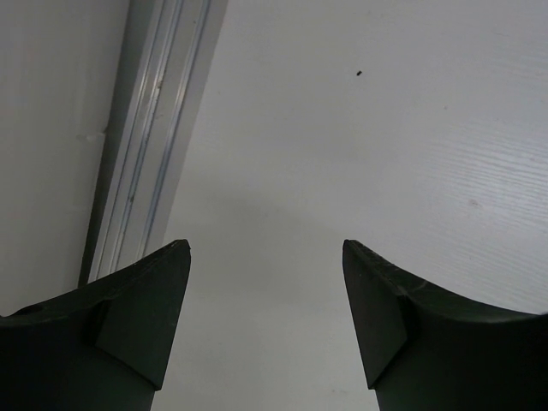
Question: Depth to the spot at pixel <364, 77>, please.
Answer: 273 millimetres from the camera.

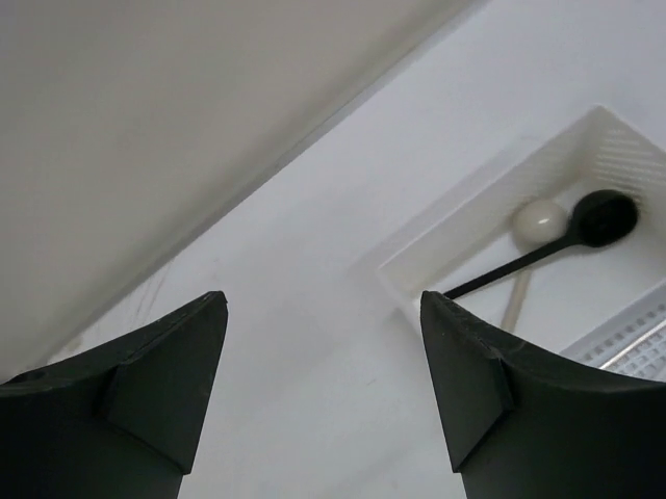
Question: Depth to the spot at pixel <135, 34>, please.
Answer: 334 millimetres from the camera.

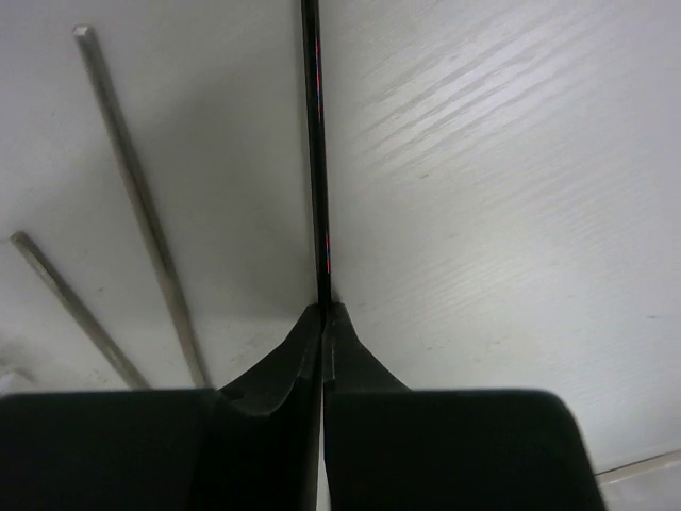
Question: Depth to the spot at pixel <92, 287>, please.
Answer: 136 millimetres from the camera.

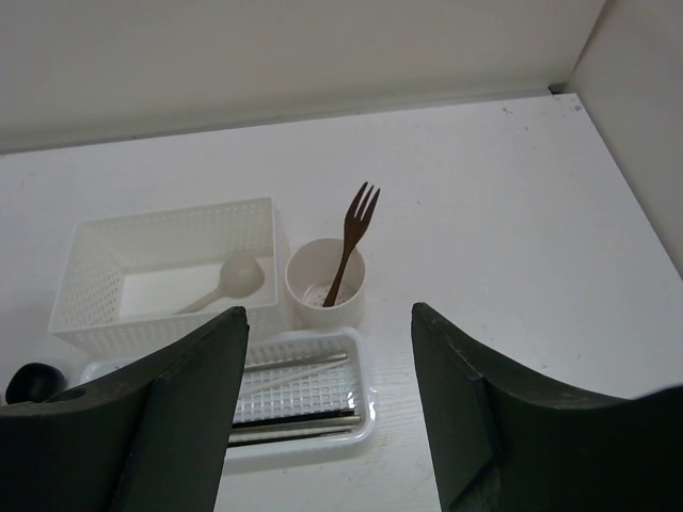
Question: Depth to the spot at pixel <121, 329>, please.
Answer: 362 millimetres from the camera.

